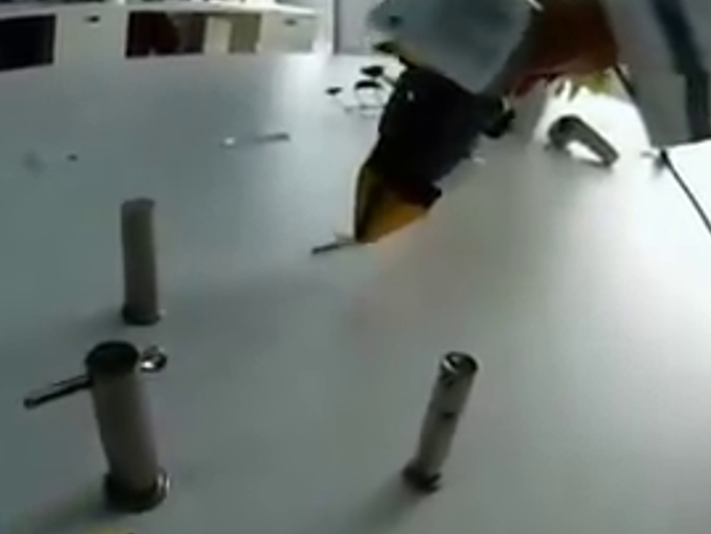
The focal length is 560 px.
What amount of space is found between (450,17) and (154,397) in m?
0.23

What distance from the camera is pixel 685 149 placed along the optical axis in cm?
121.8

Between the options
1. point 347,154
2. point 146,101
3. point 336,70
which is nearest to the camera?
point 347,154

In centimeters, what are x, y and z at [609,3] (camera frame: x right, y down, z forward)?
(14.0, -15.3, 27.0)

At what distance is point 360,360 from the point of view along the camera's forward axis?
29.4 cm

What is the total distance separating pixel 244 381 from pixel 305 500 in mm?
76

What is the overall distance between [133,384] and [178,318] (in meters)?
0.14

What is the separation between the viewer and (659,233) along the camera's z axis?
57.3cm

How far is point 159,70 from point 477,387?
0.87m

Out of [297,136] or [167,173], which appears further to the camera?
[297,136]

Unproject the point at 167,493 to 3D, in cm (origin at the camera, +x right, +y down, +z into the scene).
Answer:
(-7.6, 8.7, 19.9)

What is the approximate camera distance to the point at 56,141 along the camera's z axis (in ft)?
1.74

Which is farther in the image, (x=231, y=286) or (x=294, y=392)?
(x=231, y=286)

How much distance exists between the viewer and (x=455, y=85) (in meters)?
0.32

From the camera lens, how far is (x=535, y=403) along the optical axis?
0.28 metres

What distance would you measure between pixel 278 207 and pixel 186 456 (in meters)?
0.27

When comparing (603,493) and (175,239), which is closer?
(603,493)

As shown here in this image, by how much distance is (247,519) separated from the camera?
0.20 metres

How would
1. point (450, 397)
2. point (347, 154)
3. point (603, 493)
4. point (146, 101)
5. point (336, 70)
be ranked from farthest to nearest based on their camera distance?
point (336, 70) → point (146, 101) → point (347, 154) → point (603, 493) → point (450, 397)

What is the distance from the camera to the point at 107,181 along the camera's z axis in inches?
17.82

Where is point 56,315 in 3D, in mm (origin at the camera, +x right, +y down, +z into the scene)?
(-169, 25, 282)

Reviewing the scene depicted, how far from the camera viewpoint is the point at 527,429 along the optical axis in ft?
0.86

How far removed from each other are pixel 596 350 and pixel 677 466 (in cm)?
10.4
